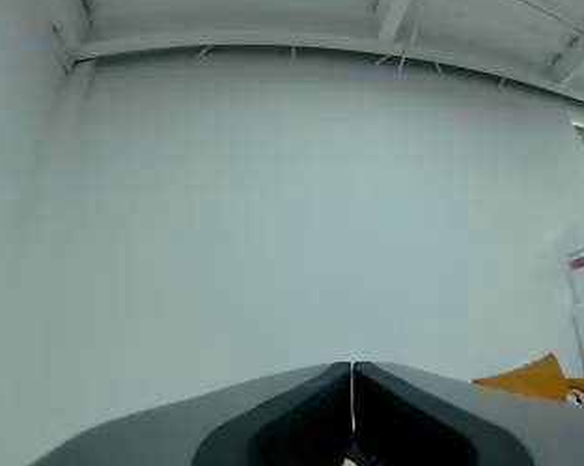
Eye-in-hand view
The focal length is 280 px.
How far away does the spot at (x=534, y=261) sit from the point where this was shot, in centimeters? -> About 124.8 cm.
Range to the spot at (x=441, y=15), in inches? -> 54.2 in, roughly.
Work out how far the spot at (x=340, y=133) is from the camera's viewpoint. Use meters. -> The depth is 1.399 m.
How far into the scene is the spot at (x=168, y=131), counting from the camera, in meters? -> Around 1.317 m.
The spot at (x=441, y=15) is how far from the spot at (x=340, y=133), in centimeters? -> ~113.3 cm
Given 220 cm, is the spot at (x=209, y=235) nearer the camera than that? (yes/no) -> Yes
